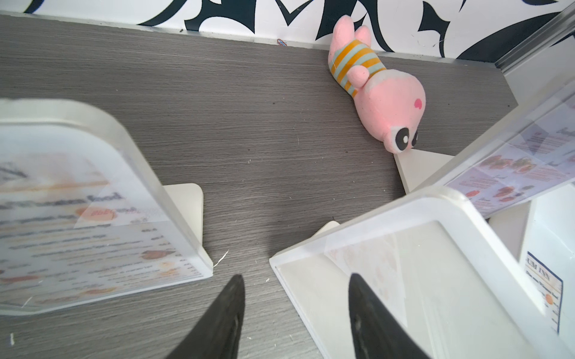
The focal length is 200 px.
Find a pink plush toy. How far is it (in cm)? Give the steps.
Position in the image: (388, 94)
Endpoints: (331, 41), (417, 130)
Apparent size = sqrt((417 - 331)^2 + (130 - 41)^2) = 124 px
Physical size: about 18.5 cm
Depth = focal length * physical size / apparent size = 200 * 18.5 / 124 = 29.8 cm
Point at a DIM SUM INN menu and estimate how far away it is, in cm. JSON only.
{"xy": [510, 176], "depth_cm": 24.2}
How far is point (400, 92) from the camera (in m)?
0.278
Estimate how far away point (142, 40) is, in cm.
31.0
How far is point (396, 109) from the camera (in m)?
0.280
